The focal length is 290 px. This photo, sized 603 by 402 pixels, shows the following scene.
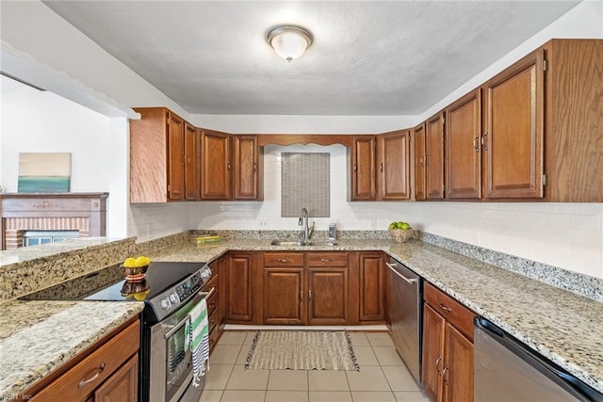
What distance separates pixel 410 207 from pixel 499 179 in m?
2.04

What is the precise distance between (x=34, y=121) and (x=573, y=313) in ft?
14.8

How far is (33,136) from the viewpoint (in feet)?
9.80

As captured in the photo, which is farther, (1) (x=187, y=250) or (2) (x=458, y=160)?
(1) (x=187, y=250)

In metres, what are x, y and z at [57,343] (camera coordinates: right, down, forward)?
(-0.82, 0.48, 0.98)

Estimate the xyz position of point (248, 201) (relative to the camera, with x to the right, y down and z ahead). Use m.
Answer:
(-0.63, 0.00, 3.48)

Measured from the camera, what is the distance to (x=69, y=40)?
1798mm

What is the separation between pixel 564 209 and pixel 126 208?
2983mm

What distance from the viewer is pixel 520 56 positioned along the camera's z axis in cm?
203

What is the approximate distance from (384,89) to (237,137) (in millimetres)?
1692

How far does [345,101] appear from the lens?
316 cm

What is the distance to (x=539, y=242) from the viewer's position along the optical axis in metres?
1.86

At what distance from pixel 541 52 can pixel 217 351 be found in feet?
10.4

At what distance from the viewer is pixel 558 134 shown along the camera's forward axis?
1.32 meters

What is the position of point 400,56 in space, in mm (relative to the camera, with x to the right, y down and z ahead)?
(743, -1084, 2178)

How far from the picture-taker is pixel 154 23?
1.77 metres

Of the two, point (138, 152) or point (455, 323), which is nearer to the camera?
point (455, 323)

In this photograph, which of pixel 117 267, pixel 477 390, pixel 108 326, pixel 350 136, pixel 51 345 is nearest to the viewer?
pixel 51 345

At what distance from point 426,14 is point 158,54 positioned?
183 centimetres

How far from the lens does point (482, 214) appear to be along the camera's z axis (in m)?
2.45

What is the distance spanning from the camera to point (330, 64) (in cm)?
231

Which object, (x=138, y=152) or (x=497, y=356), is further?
(x=138, y=152)

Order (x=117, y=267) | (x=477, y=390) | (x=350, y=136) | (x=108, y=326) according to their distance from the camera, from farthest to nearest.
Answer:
(x=350, y=136)
(x=117, y=267)
(x=477, y=390)
(x=108, y=326)
